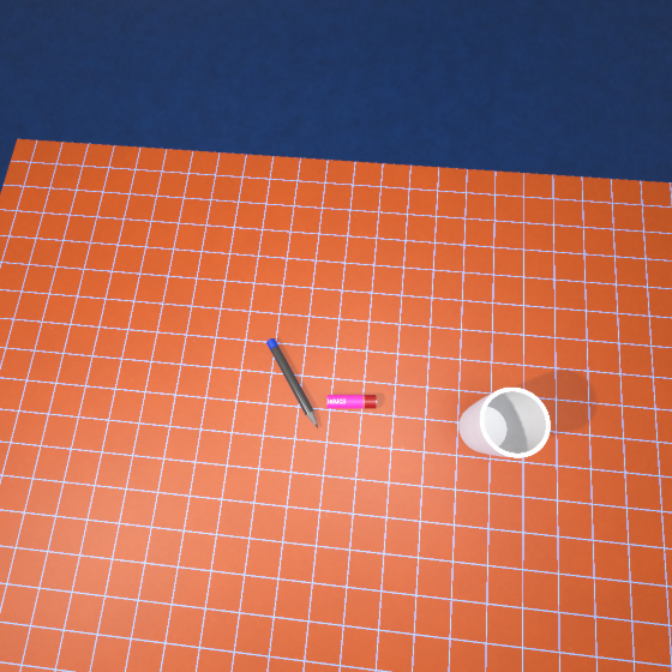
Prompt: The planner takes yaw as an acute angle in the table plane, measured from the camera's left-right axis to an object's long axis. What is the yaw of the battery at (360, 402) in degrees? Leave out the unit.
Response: 0

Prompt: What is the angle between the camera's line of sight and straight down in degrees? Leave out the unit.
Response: 14

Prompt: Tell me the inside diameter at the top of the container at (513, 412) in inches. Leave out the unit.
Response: 2.0

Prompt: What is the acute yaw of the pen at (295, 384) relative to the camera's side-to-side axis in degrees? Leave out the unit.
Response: 61

